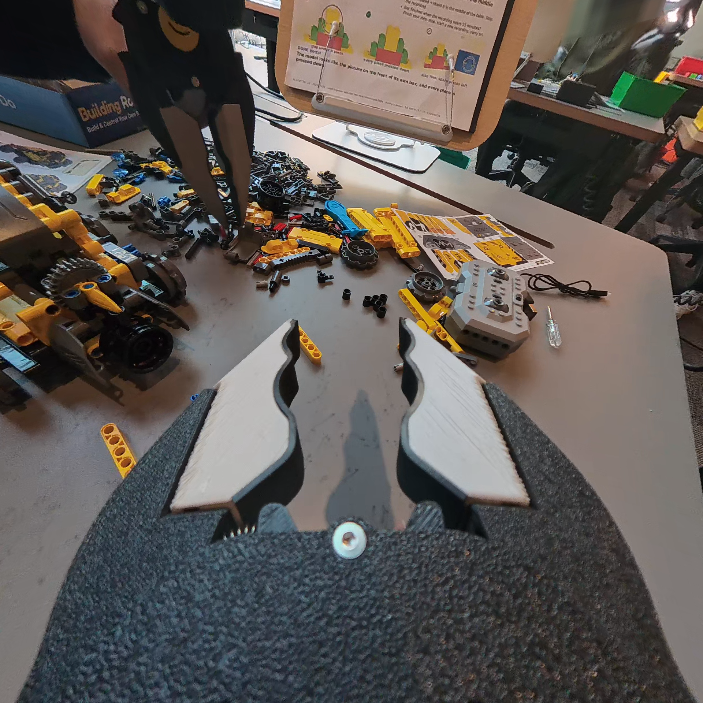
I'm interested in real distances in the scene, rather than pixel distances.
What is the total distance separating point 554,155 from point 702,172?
97.1 cm

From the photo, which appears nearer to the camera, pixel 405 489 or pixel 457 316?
pixel 405 489

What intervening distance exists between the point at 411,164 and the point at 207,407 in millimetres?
584

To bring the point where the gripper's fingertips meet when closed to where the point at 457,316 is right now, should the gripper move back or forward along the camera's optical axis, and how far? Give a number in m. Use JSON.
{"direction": "forward", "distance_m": 0.092}

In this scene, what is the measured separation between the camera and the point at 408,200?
1.436 ft

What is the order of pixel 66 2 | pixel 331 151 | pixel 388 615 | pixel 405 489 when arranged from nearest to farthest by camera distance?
pixel 388 615, pixel 405 489, pixel 66 2, pixel 331 151

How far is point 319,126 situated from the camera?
58.7 centimetres

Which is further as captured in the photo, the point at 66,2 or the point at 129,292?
the point at 66,2

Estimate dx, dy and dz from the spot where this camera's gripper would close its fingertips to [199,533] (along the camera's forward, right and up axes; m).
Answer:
(-0.097, -0.028, -0.049)

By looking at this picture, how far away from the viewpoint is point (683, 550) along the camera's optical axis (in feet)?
0.588

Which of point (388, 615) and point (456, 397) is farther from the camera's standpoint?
point (456, 397)

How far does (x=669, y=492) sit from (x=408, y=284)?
246 mm

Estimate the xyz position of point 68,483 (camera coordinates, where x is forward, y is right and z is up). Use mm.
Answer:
(152, -146, -68)

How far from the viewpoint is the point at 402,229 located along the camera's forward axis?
1.111 feet

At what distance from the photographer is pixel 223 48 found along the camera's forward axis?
0.230m

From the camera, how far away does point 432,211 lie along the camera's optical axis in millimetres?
426

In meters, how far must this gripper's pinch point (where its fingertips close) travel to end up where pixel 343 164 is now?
0.442

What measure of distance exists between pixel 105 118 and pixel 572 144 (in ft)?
5.457

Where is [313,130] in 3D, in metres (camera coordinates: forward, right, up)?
(0.554, -0.071, 0.415)

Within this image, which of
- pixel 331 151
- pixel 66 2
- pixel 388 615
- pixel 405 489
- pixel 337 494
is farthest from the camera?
pixel 331 151

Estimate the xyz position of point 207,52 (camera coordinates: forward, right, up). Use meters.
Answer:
(0.227, -0.111, 0.229)

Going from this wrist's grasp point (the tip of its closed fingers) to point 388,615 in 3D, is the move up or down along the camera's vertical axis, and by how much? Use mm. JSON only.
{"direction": "down", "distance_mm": 53}

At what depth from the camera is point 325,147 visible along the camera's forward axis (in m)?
0.524

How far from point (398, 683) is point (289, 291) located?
0.261 metres

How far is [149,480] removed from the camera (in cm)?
6.5

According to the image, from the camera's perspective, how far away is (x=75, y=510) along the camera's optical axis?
14.6cm

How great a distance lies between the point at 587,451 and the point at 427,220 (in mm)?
309
